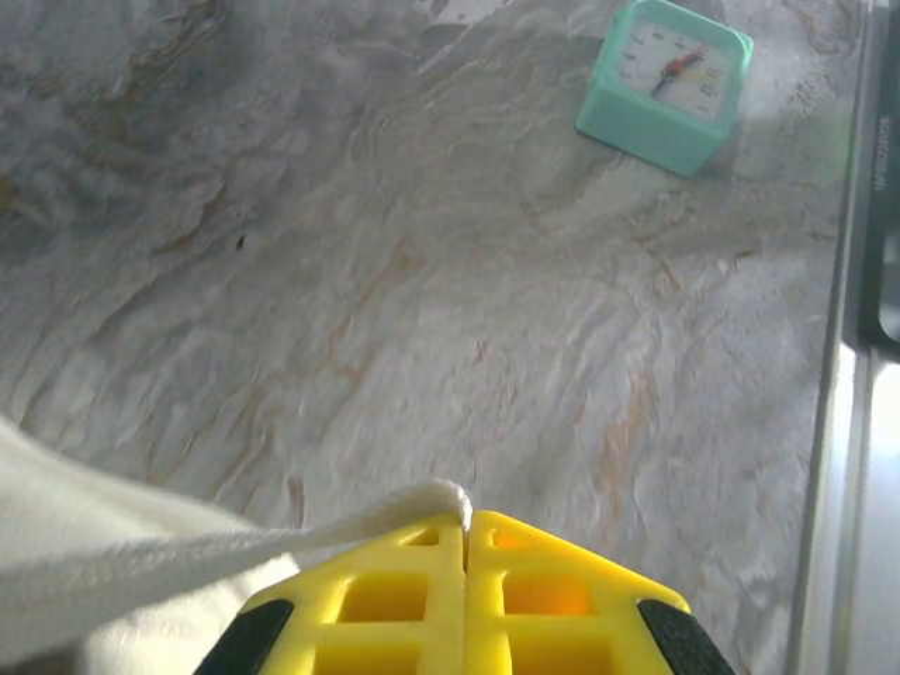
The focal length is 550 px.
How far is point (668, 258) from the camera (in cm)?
24.5
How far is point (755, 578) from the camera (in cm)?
21.7
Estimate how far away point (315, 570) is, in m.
0.071
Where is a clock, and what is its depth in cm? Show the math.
Position in the image: (667, 80)
Edges: (599, 56), (736, 115)
Apparent span = √((736 - 599)² + (115 - 56)²) = 149 px
Physical span ≈ 6.3 cm
Distance from the camera = focal length · physical span / apparent span = 550 · 6.3 / 149 = 23.3 cm
